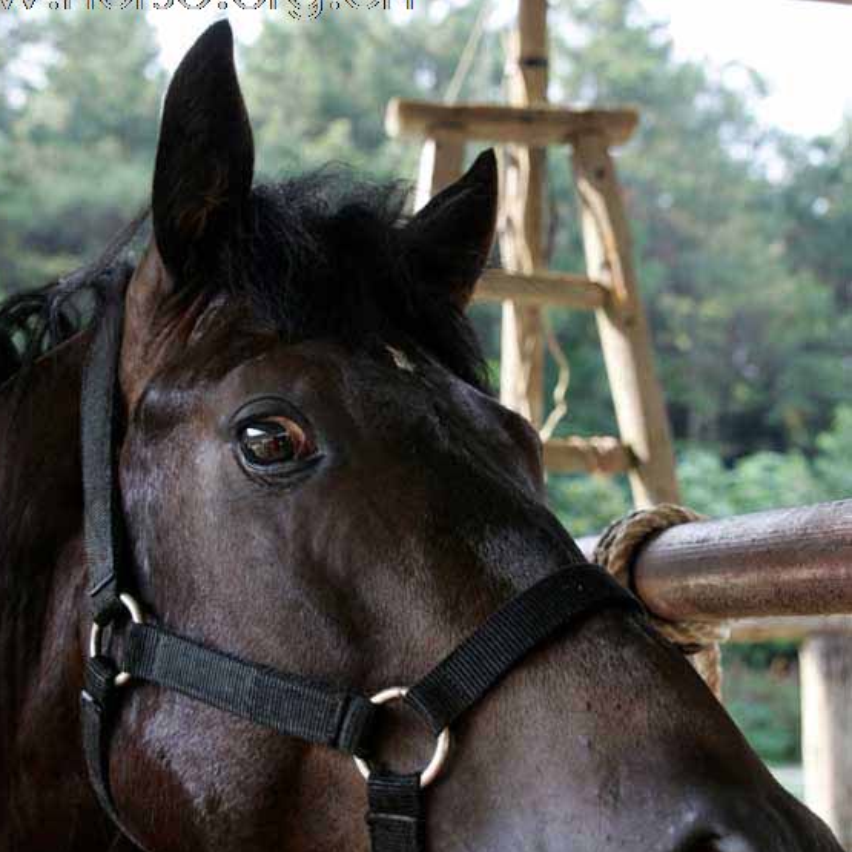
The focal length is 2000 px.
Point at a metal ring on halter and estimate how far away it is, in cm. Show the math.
Location: (439, 742)
Edges: (370, 697), (438, 774)
Apparent size = sqrt((438 - 370)^2 + (774 - 697)^2) = 103 px
Actual size: about 6.4 cm
Depth = focal length * actual size / apparent size = 2000 * 6.4 / 103 = 124.3 cm
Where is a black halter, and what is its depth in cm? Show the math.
Location: (297, 691)
Edges: (88, 519), (438, 771)
Apparent size = sqrt((438 - 88)^2 + (771 - 519)^2) = 431 px
Actual size: about 27.5 cm
Depth = focal length * actual size / apparent size = 2000 * 27.5 / 431 = 127.6 cm
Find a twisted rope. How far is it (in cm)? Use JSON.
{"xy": [705, 662], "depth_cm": 145.8}
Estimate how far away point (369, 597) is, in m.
1.28
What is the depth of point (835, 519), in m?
1.21
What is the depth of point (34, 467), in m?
1.43
